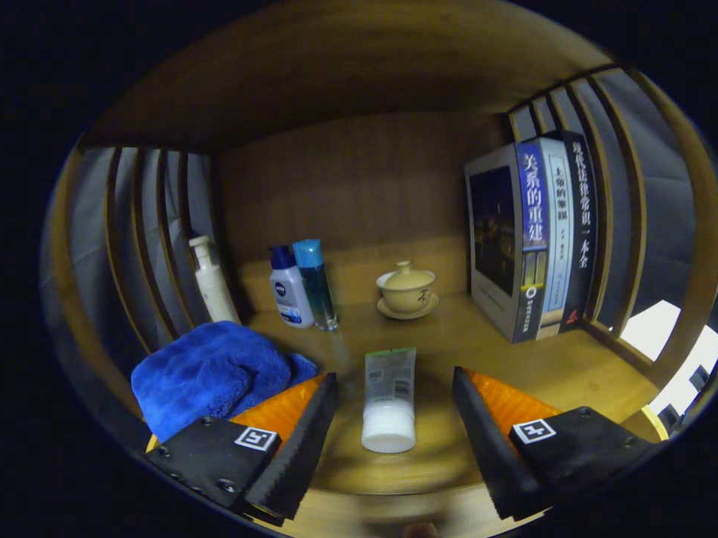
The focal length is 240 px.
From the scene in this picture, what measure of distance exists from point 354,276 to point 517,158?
324 millimetres

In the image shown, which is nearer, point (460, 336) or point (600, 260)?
point (600, 260)

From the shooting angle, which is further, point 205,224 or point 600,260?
point 205,224

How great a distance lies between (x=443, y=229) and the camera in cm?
38.5

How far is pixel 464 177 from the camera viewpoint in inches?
13.94

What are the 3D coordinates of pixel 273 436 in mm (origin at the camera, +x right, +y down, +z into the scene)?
(-35, 70, 66)

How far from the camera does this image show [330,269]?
1.399 feet

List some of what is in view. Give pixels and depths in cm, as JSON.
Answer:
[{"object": "back panel", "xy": [357, 194], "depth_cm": 38.4}, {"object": "saucer", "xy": [409, 316], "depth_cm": 32.9}, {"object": "worktop", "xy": [566, 373], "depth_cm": 15.1}, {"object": "tube", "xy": [389, 402], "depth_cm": 14.3}, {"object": "teal bottle", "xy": [315, 284], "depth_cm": 32.5}]

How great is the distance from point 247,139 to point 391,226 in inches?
12.95

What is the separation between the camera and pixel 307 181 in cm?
38.5

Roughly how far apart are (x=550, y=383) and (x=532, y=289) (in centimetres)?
11.4

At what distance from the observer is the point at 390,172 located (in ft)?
1.205

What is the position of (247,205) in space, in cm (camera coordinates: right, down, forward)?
(-20.9, -13.5, 40.6)

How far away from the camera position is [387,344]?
285 millimetres

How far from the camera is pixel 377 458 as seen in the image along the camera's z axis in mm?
125

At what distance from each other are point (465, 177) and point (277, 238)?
0.334 meters

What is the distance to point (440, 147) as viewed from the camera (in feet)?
1.128

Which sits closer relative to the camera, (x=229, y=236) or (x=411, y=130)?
(x=411, y=130)
